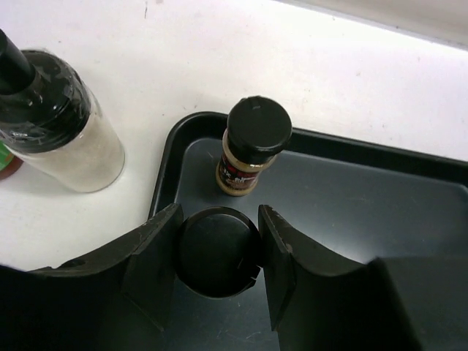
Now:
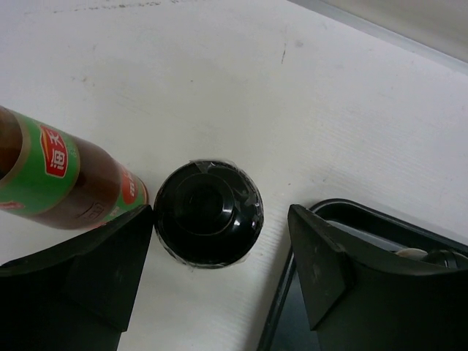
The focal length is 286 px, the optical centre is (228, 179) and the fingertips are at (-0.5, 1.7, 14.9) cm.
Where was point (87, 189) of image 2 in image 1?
out of view
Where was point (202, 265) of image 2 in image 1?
[12, 124]
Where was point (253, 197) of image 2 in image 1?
[66, 72]
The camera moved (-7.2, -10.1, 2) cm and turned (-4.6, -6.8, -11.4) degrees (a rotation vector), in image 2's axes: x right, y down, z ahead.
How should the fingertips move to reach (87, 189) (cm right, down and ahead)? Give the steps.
In image 1: out of view, so can't triangulate
Depth ≈ 14.0 cm
Right of the camera = (x − centre x) × depth / focal length = (87 − 228) × 14.0 / 286 = -6.9 cm
Down from the camera = (y − centre y) × depth / focal length = (189 − 179) × 14.0 / 286 = 0.5 cm
From the fingertips = (right, down, depth) − fingertips = (-6.9, 0.5, 14.0) − (-0.5, 1.7, 14.9) = (-6.4, -1.2, -0.9) cm
Between the fingers? no
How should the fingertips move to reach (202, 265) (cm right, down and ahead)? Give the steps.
In image 1: (12, 124)
Lens distortion: small
With the camera's turn undone = (12, 124) rotated by (4.6, 6.8, 11.4) degrees = (73, 68)
Shift in y = 68 − 265 = -197 px
Pixels from centre = 68 − 179 = -111 px
Depth = (focal length × move down − pixels from centre × move ahead) / shift = (286 × (-10.1) − (-111) × 2) / (-197) = (-2888.6 − (-222)) / (-197) = -2666.6 / (-197) = 13.5 cm
Right of the camera = (x − centre x) × depth / focal length = (202 − 228) × 13.5 / 286 = -1.2 cm
Down from the camera = (y − centre y) × depth / focal length = (265 − 179) × 13.5 / 286 = 4.1 cm
From the fingertips = (right, down, depth) − fingertips = (-1.2, 4.1, 13.5) − (-0.5, 1.7, 14.9) = (-0.7, 2.4, -1.4) cm
Between the fingers? maybe
